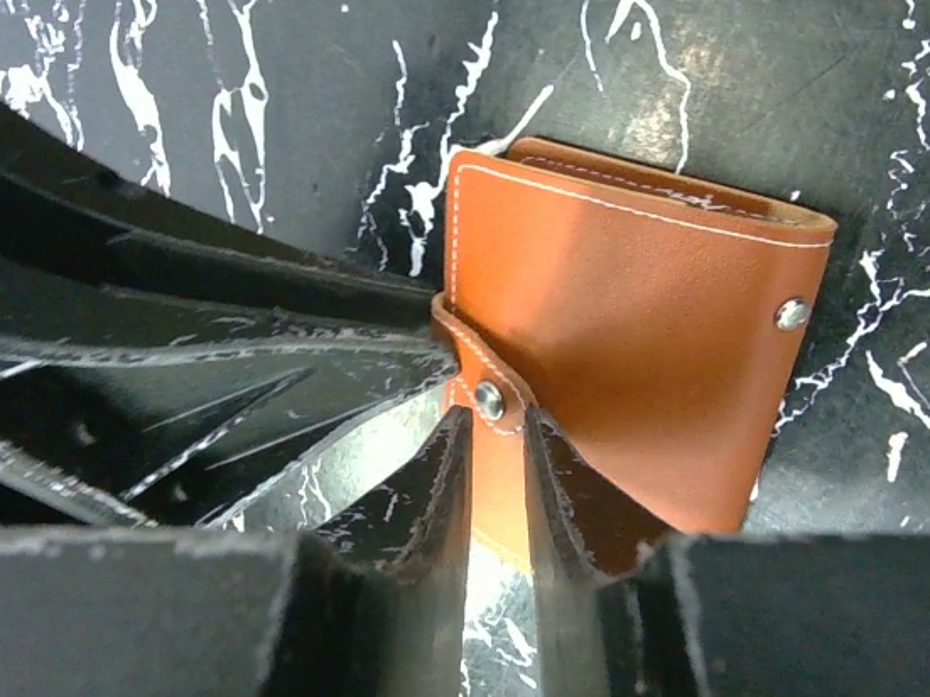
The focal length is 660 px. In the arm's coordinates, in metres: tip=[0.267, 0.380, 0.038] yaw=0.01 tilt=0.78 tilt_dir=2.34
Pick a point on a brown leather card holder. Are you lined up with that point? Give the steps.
Brown leather card holder: pixel (630, 299)
Spot straight below the gripper: (512, 419)
Gap right in the image: about 0.026 m
Gap up in the image: about 0.032 m
Image right, in the arm's axes = (cos(yaw), sin(yaw)) = (cos(0.01), sin(0.01)) = (1.000, 0.010)
Image up, in the arm's axes = (-sin(yaw), cos(yaw)) = (-0.010, 1.000)
Move = gap right * image right + gap up * image up = 0.026 * (1.000, 0.010) + 0.032 * (-0.010, 1.000) = (0.026, 0.032) m
New position = tip + move = (0.267, 0.380) + (0.026, 0.032) = (0.293, 0.412) m
Length of the move = sqrt(0.026^2 + 0.032^2) = 0.041 m
Lined up (within 0.02 m)? 0.041 >= 0.02, so no
